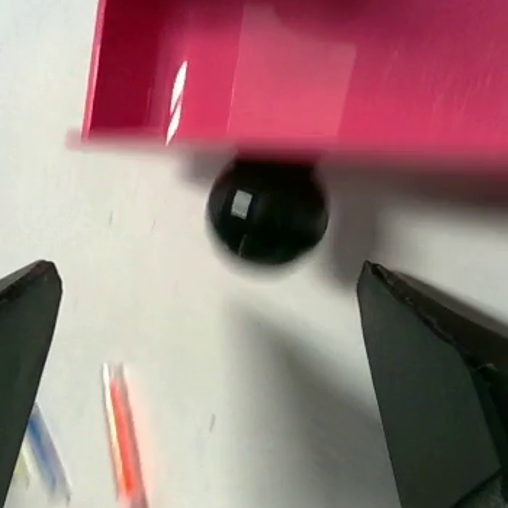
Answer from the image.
i need the depth for the orange pen
Report lengths in millimetres. Leave out the unit. Answer: 238
What's the left-right separation from the fingertips to the orange pen in millimetres? Leave out the unit. Count right as positive. Answer: -38
